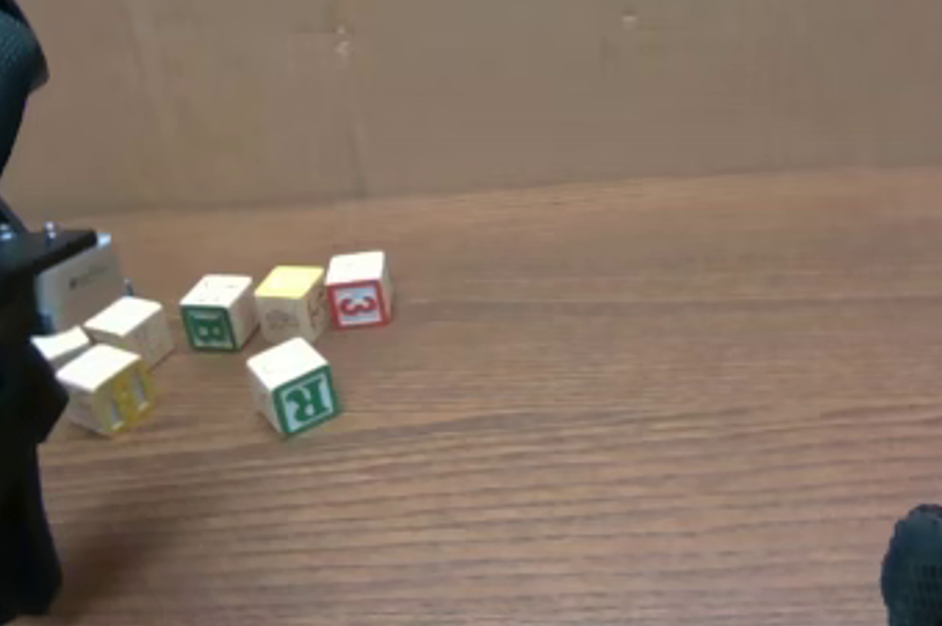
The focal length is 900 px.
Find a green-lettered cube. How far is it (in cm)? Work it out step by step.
Location: (295, 389)
Endpoints: (279, 343), (309, 427)
Apparent span = √((309 − 279)² + (427 − 343)²) = 89 px
Real span ≈ 4.1 cm
Depth = focal length × real span ÷ apparent span = 900 × 4.1 ÷ 89 = 41.5 cm
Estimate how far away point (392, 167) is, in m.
0.636
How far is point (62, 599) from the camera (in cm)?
33.9
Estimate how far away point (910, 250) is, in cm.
49.0
